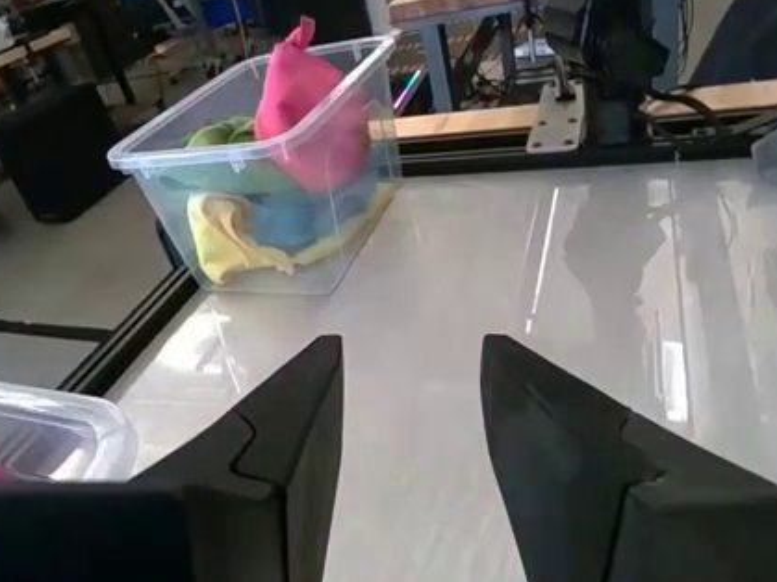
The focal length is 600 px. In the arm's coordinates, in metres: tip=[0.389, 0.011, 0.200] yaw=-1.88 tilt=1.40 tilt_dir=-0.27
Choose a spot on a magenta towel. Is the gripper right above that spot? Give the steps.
Magenta towel: at (325, 162)
Where the gripper would land: below the image
Offset right in the image ≈ -0.064 m
Offset up in the image ≈ 0.378 m
Image right, in the arm's axes = (cos(yaw), sin(yaw)) = (cos(-1.88), sin(-1.88)) = (-0.304, -0.953)
Image up, in the arm's axes = (-sin(yaw), cos(yaw)) = (0.953, -0.304)
Move = offset right × image right + offset up × image up = -0.064 × (-0.304, -0.953) + 0.378 × (0.953, -0.304) = (0.380, -0.054) m
New position = tip + move = (0.389, 0.011) + (0.380, -0.054) = (0.769, -0.043) m
Length of the move = √(0.380² + (-0.054)²) = 0.384 m
Lined up (within 0.02 m)? 0.384 ≥ 0.02, so no
